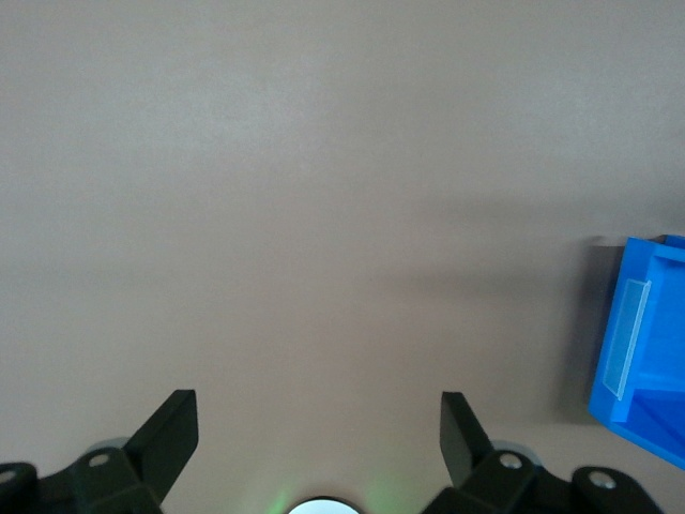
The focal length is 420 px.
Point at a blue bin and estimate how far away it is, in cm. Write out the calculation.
Pixel: (643, 343)
Endpoints: (637, 239), (637, 443)
Apparent size = 443 - 239 = 204 px
Physical size ≈ 25.0 cm
Distance = focal length · physical size / apparent size = 420 · 25.0 / 204 = 51.5 cm
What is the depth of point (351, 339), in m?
0.592
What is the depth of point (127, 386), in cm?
63.7
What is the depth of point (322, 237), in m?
0.560
